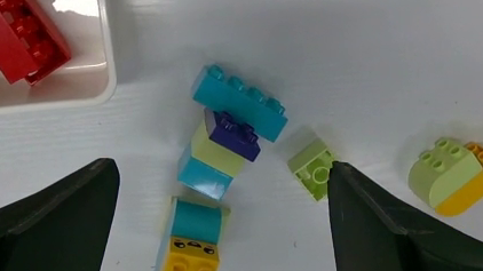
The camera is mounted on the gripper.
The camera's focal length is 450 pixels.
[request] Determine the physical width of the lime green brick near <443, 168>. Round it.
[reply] 5 centimeters
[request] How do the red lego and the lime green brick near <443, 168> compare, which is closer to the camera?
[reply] The red lego
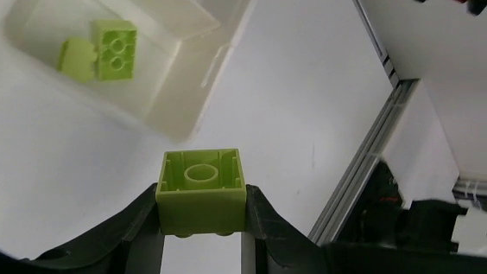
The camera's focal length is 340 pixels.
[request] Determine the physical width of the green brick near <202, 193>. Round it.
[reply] 3 centimeters
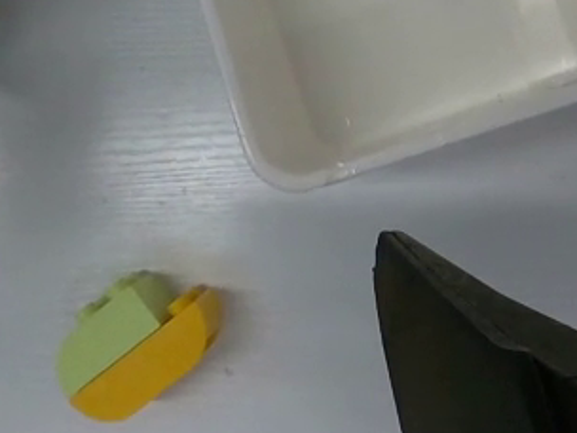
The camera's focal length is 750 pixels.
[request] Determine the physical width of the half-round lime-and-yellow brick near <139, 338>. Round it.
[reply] 4 centimeters
